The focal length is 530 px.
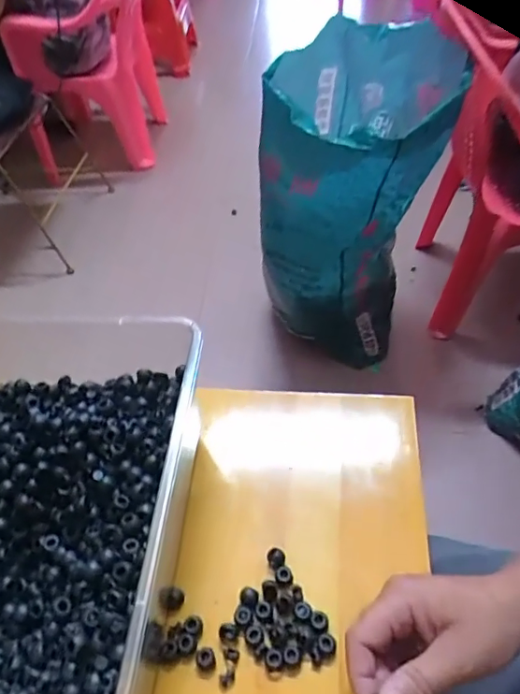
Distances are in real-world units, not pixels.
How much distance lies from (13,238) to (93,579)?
130.3 cm

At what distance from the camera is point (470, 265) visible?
1.078m

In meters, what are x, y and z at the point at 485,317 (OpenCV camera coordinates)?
(0.544, -0.071, 1.276)

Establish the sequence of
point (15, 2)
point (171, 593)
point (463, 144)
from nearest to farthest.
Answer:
point (171, 593) < point (463, 144) < point (15, 2)

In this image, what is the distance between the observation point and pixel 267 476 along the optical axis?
1.883 ft

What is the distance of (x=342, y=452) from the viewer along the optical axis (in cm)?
57.6

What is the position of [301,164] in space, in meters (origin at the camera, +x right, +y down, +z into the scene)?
(0.065, -0.285, 0.826)

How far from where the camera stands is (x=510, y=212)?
97.6 centimetres

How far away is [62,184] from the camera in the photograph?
1.848 metres

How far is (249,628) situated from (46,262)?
129.4 cm

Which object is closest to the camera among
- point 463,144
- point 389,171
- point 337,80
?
point 389,171

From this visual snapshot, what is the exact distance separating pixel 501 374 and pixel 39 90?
1.535 m

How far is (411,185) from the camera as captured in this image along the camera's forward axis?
0.894m

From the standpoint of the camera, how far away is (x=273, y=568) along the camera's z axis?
0.444 m

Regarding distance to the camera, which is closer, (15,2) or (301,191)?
(301,191)

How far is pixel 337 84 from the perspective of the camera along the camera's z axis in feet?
2.992

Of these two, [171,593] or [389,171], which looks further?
[389,171]

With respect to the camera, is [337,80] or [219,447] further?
[337,80]

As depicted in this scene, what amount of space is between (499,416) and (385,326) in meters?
0.294

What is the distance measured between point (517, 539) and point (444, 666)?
88.4cm

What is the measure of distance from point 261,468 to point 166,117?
1.823 metres

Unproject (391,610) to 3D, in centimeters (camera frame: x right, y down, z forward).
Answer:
(8.7, 17.4, 35.0)

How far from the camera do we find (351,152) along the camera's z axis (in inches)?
30.26
